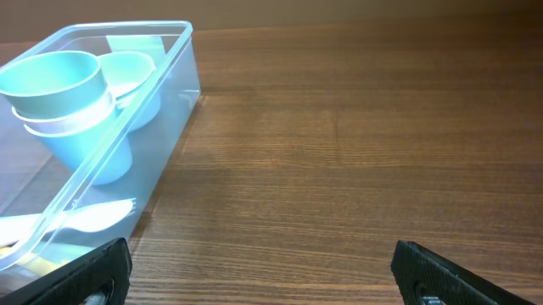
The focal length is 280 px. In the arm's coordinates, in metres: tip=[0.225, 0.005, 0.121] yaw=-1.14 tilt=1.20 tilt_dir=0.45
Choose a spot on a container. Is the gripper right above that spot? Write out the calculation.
Container: pixel (30, 177)
Where the gripper would land: below the image
Gap right in the image ≈ -0.281 m
Gap up in the image ≈ 0.152 m
Image right, in the arm's axes = (cos(yaw), sin(yaw)) = (cos(-1.14), sin(-1.14)) = (0.418, -0.909)
Image up, in the arm's axes = (-sin(yaw), cos(yaw)) = (0.909, 0.418)
Move = gap right × image right + gap up × image up = -0.281 × (0.418, -0.909) + 0.152 × (0.909, 0.418) = (0.021, 0.319) m
Goal = tip + move = (0.225, 0.005) + (0.021, 0.319) = (0.246, 0.324) m
Distance to move = √(0.021² + 0.319²) = 0.320 m
Lined up (within 0.02 m)? 0.320 ≥ 0.02, so no
